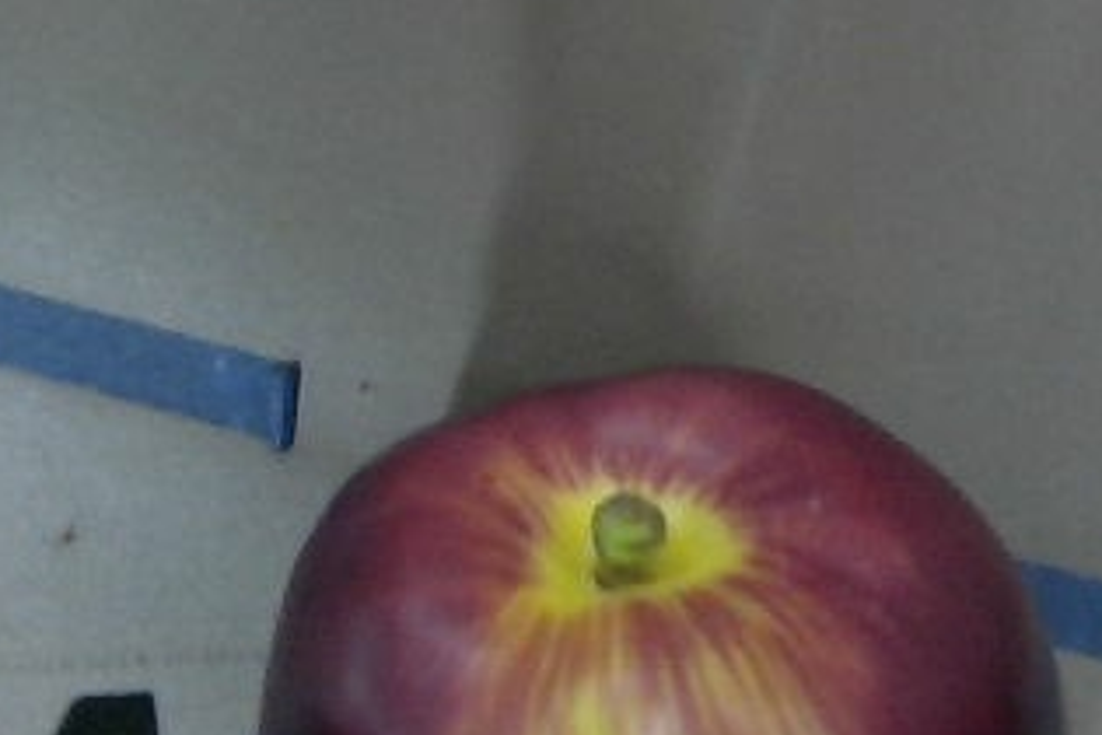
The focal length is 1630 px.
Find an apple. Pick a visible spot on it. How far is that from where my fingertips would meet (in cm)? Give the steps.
Where the fingertips would meet: pixel (644, 722), depth: about 16.0 cm
Apple: pixel (662, 677), depth: about 12.8 cm
Forward = object depth - fingertip depth = 12.8 - 16.0 = -3.2 cm
Right of the fingertips: about -0.1 cm
Down from the fingertips: about -1.5 cm
Total distance = sqrt(forward^2 + right^2 + down^2) = sqrt((-3.2)^2 + (-0.1)^2 + (-1.5)^2) = 3.5 cm
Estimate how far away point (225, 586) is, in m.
0.199
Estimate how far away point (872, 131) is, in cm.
18.0
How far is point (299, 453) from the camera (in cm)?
19.4
